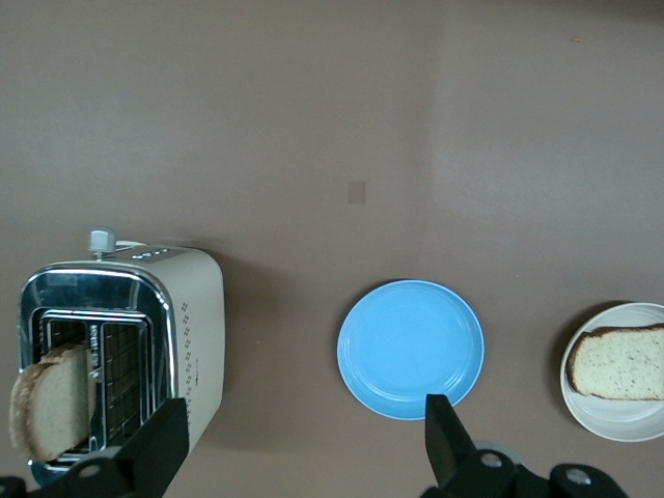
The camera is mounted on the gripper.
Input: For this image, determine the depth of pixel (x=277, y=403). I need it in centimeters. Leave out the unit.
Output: 57.9
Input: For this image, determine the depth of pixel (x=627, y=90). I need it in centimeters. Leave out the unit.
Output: 51.8
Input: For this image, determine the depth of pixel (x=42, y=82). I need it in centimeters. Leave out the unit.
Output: 52.9
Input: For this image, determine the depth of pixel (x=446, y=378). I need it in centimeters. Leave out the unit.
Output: 55.9
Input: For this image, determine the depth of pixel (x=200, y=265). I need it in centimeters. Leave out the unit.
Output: 49.2
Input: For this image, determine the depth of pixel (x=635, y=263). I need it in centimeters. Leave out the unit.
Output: 54.5
